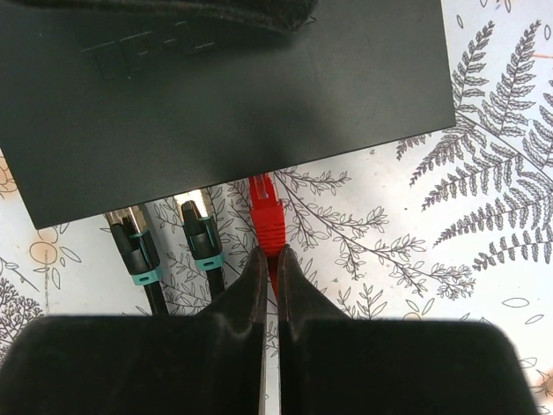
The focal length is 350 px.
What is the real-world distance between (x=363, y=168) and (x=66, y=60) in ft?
0.384

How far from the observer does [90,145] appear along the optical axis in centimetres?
12.2

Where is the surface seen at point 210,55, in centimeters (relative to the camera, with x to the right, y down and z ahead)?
(-2.2, -5.1, 11.5)

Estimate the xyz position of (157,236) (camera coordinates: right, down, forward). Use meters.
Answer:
(-0.054, 0.013, 0.156)

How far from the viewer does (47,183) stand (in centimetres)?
12.4

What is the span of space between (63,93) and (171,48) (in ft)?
0.134

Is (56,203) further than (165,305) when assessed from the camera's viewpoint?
No

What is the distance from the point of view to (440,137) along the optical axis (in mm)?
144

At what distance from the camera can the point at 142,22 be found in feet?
0.370

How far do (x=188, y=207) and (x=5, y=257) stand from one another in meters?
0.097

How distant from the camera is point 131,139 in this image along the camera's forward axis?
12.2 centimetres

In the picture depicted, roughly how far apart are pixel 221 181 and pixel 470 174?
10.6 cm

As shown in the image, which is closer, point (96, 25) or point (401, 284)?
point (96, 25)

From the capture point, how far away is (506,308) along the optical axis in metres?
0.162

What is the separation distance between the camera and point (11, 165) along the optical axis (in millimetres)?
122

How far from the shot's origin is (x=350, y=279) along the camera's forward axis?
0.160 meters

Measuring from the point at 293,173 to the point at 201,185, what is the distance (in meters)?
0.042

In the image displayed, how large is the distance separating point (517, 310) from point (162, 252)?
0.556ft

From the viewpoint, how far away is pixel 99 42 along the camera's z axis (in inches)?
4.51

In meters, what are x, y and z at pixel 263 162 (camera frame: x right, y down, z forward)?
(-0.005, -0.016, 0.123)

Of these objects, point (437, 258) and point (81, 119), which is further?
point (437, 258)
